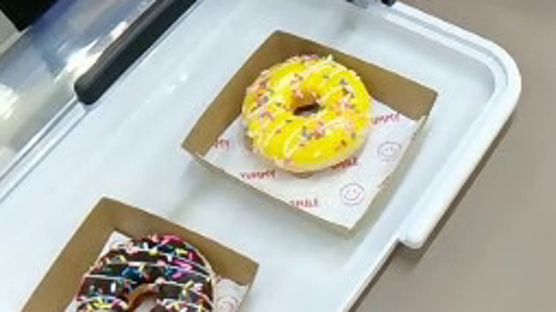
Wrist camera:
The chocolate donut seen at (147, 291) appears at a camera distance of 0.499 m.
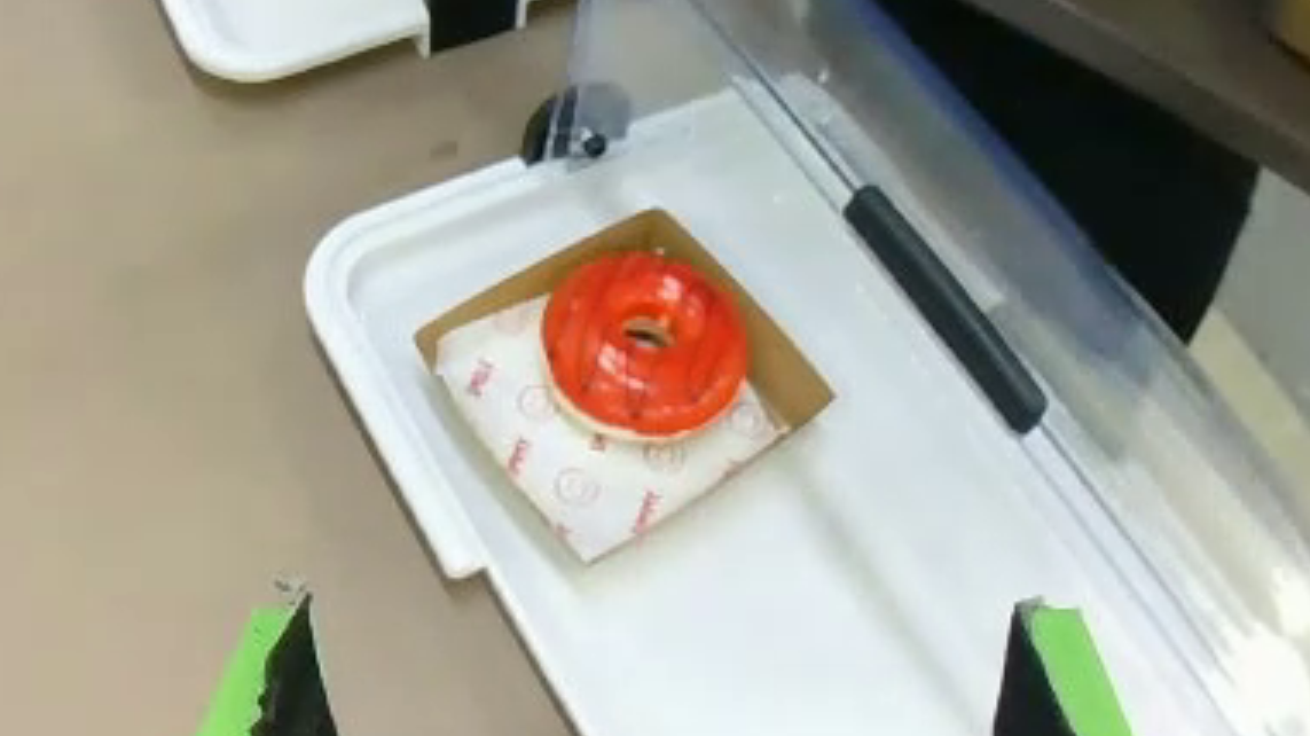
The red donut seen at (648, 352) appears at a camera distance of 0.539 m.
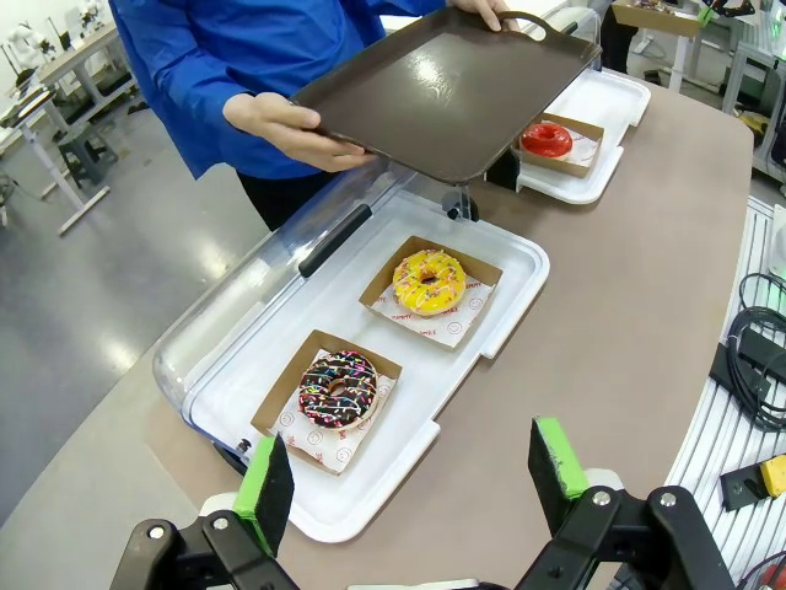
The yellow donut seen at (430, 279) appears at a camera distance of 0.575 m.
